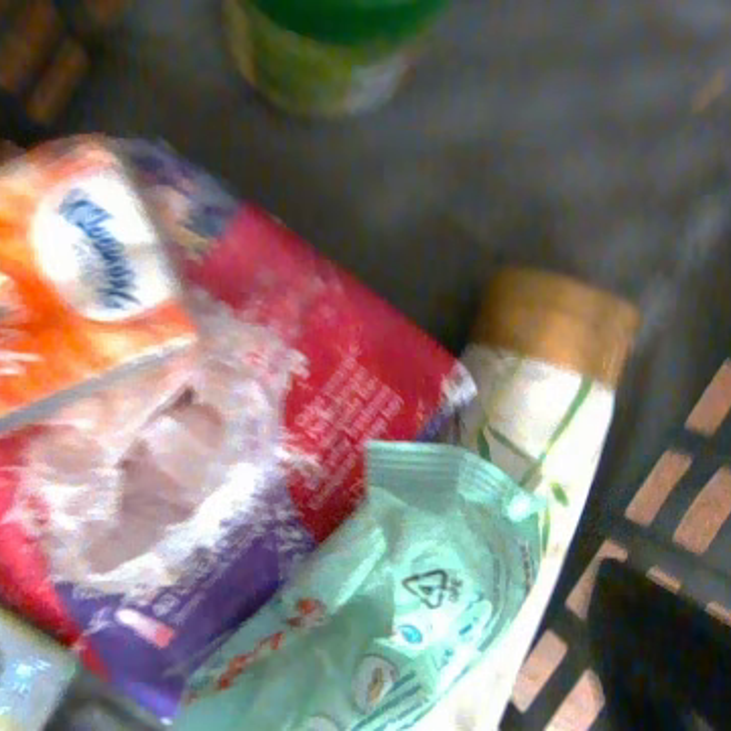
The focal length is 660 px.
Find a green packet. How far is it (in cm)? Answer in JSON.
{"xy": [401, 597], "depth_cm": 14.8}
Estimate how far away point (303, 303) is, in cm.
17.8
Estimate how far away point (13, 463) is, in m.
0.174
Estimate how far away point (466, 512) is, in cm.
14.8
